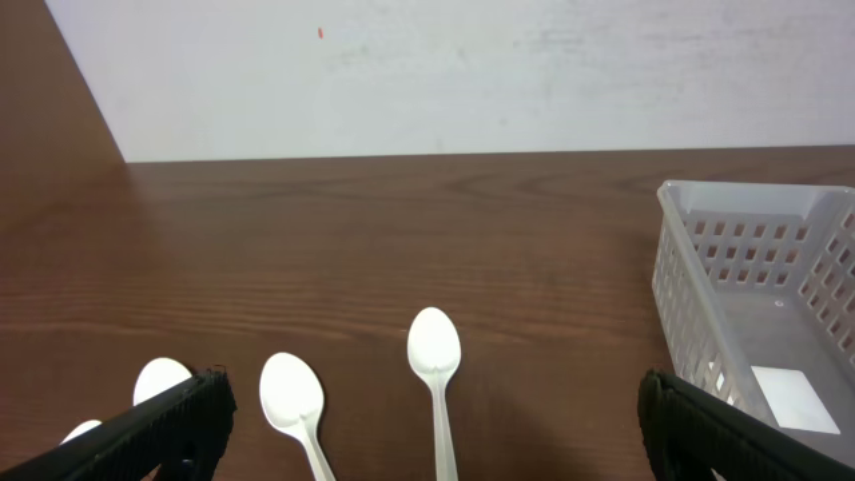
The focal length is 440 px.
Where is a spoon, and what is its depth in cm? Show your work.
Location: (289, 386)
Edges: (269, 421), (319, 415)
Size in the image = √((319 − 269)² + (421 − 415)²) = 50 px
Real size ≈ 3.1 cm
Distance = focal length × real size / size in the image = 440 × 3.1 / 50 = 27.3 cm
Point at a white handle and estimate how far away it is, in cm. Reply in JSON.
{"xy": [444, 448], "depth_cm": 25.7}
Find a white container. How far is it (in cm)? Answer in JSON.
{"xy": [755, 255], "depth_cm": 34.0}
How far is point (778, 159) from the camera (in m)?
0.542
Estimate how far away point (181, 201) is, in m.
0.550
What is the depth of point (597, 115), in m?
0.559
